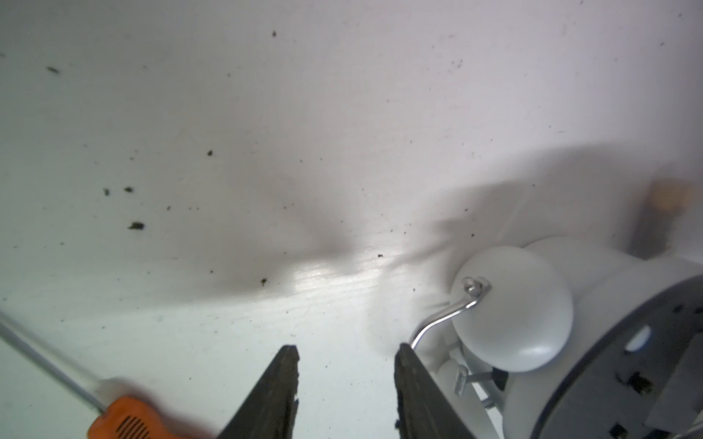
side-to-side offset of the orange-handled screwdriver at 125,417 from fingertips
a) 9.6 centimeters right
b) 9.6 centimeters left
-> b
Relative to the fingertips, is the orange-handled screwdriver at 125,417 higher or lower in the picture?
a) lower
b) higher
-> a
